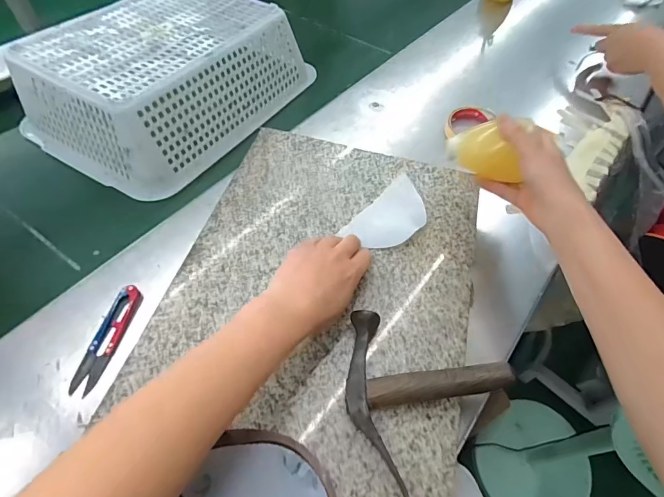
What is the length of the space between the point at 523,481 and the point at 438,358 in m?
0.865

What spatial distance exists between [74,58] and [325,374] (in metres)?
0.522

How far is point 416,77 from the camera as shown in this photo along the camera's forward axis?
2.207ft

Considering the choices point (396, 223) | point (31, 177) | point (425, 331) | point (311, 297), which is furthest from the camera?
point (31, 177)

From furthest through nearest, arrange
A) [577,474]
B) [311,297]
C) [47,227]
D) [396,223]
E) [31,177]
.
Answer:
[577,474]
[31,177]
[47,227]
[396,223]
[311,297]

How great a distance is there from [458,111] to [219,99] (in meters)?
0.349

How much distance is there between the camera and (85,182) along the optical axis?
0.605 m

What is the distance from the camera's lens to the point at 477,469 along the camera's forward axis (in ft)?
3.251

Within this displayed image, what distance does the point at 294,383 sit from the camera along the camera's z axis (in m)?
0.359

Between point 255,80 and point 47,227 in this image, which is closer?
point 47,227

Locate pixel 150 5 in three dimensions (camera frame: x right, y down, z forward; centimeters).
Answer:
(-27.6, -37.5, 64.3)

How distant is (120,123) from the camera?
0.505 m

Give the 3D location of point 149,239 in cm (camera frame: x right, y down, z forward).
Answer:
(-20.4, -1.1, 47.3)

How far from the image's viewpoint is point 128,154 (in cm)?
52.5

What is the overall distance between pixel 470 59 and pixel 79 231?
26.64 inches

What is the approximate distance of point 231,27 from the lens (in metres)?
0.595

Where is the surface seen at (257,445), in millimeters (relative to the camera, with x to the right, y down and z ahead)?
(-57, 154, 317)

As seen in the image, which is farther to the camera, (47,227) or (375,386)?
(47,227)

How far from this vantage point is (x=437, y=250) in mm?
438

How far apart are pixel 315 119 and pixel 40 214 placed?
1.250ft

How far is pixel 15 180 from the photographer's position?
23.78 inches

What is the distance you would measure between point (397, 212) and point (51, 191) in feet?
1.584
